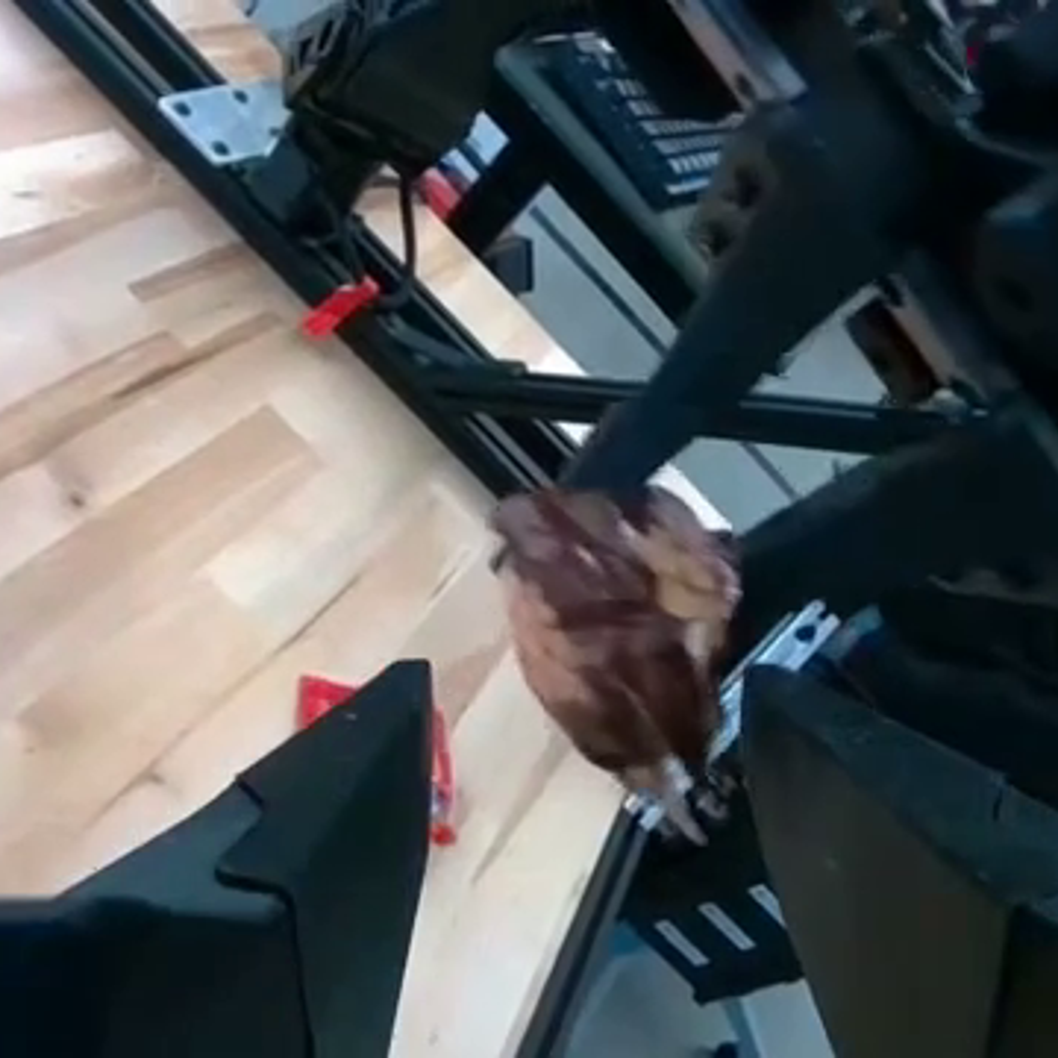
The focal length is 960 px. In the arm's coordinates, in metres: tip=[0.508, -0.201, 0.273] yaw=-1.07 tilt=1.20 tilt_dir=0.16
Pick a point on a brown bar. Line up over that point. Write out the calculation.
Brown bar: pixel (615, 624)
Going straight down, the gripper lands: left of the picture
Offset right in the picture ≈ 0.002 m
Offset up in the picture ≈ 0.010 m
Picture right, in the arm's axes = (cos(yaw), sin(yaw)) = (cos(-1.07), sin(-1.07)) = (0.480, -0.877)
Picture up, in the arm's axes = (-sin(yaw), cos(yaw)) = (0.877, 0.480)
Move = offset right · picture right + offset up · picture up = 0.002 · (0.480, -0.877) + 0.010 · (0.877, 0.480) = (0.010, 0.003) m
Target = tip + move = (0.508, -0.201) + (0.010, 0.003) = (0.518, -0.198) m
Length of the move = √(0.010² + 0.003²) = 0.010 m
Lined up already (within 0.02 m)? 0.010 < 0.02, so yes
